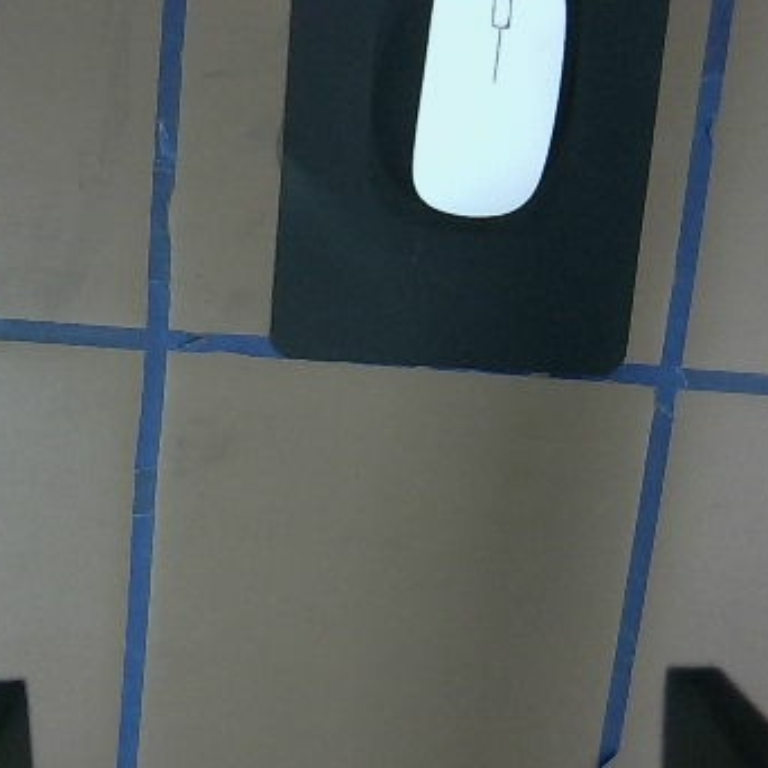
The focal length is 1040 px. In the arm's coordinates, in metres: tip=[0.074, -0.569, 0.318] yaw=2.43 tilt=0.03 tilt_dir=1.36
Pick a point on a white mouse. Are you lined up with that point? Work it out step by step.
White mouse: at (499, 1)
Where the gripper would land: (282, 365)
Error right in the image: about 0.093 m
Error up in the image: about 0.157 m
Image right, in the arm's axes = (cos(yaw), sin(yaw)) = (cos(2.43), sin(2.43)) = (-0.757, 0.653)
Image up, in the arm's axes = (-sin(yaw), cos(yaw)) = (-0.653, -0.757)
Move = error right * image right + error up * image up = 0.093 * (-0.757, 0.653) + 0.157 * (-0.653, -0.757) = (-0.173, -0.058) m
New position = tip + move = (0.074, -0.569) + (-0.173, -0.058) = (-0.099, -0.627) m
Length of the move = sqrt((-0.173)^2 + (-0.058)^2) = 0.182 m
Lined up (within 0.02 m)? 0.182 >= 0.02, so no
